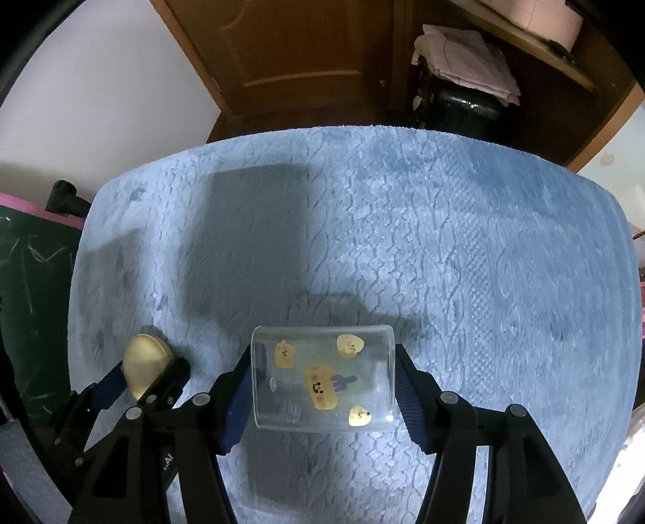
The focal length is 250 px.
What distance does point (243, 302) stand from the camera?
14.3 cm

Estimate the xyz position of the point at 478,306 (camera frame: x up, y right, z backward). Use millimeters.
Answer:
(-13, 87, -124)

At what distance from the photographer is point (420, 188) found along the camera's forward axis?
0.140 m

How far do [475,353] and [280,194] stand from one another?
0.505 feet

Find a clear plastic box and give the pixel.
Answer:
[323, 379]

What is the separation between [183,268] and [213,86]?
1.189 meters

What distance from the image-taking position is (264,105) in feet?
3.112

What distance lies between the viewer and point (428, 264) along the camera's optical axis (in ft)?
0.433

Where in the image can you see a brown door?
[302, 61]

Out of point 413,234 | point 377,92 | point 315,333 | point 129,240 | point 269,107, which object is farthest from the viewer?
point 269,107

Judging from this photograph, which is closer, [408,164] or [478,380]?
[478,380]

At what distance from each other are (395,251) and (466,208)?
58 mm

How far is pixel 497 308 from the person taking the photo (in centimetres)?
12.1

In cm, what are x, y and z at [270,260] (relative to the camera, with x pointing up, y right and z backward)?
(1.4, -3.3, -14.5)

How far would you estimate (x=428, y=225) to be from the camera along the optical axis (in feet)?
0.444

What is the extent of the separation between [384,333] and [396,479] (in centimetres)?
9.9

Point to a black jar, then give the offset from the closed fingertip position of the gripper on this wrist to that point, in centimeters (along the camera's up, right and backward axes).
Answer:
(460,109), offset (52.3, 37.1, -36.0)

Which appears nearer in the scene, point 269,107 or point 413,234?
point 413,234

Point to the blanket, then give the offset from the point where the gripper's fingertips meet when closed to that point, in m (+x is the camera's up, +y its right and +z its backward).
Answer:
[444,242], offset (0.061, 0.068, -0.003)

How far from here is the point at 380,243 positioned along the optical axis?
138 mm

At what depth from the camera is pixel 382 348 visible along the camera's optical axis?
102 millimetres
